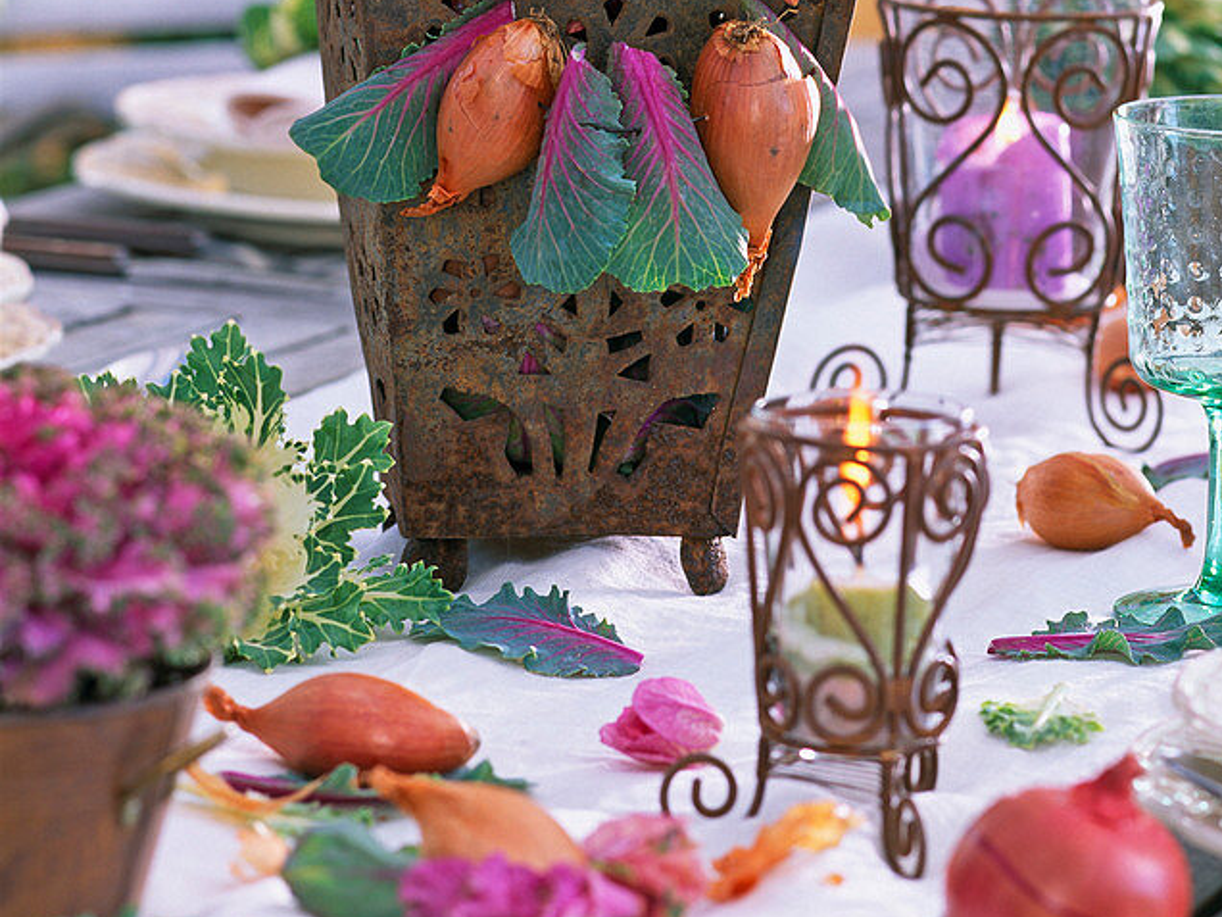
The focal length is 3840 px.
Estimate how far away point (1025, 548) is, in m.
1.29
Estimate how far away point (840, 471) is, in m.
1.03
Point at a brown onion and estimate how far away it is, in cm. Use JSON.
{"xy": [754, 127], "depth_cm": 121.7}
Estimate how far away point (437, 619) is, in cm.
119.1
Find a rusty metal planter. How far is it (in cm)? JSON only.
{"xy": [546, 354], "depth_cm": 124.4}
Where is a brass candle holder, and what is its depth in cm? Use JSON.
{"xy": [852, 589], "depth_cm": 103.6}
